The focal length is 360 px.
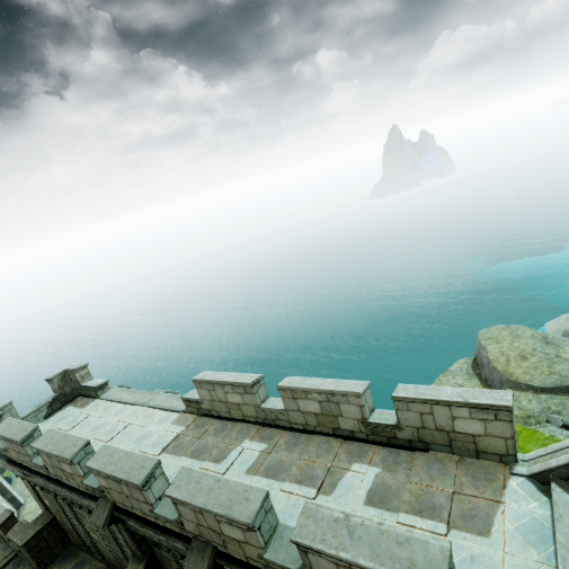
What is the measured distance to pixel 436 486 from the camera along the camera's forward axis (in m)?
6.91

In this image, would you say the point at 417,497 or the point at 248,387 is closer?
the point at 417,497

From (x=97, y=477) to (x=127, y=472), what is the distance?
4.68 ft

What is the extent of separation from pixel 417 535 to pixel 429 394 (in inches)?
121

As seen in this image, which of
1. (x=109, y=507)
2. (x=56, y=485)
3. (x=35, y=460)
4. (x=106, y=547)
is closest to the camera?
(x=109, y=507)

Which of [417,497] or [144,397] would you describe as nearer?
[417,497]

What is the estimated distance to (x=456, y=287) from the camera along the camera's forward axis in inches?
2949

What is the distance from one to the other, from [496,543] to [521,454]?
1984 mm

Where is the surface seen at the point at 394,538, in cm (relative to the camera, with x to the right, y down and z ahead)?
(154, 356, 490)

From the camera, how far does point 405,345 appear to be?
6686 cm

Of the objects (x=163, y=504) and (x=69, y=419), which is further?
(x=69, y=419)

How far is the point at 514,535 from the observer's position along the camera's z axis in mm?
5719

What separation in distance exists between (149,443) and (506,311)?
67.6 metres

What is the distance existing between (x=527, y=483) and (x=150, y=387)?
3131 inches

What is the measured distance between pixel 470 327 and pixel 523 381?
53.7 m

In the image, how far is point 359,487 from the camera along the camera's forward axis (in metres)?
7.44

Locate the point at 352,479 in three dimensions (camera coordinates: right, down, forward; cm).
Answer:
(147, 427, 768)

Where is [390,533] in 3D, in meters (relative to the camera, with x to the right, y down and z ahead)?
(1.50, 3.54, 4.97)

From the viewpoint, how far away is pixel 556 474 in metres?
6.25

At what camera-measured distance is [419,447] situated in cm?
784

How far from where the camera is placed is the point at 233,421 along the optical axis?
1084 centimetres

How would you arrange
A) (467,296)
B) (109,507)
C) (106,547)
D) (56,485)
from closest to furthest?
(109,507), (56,485), (106,547), (467,296)

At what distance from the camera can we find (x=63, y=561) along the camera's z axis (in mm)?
13491
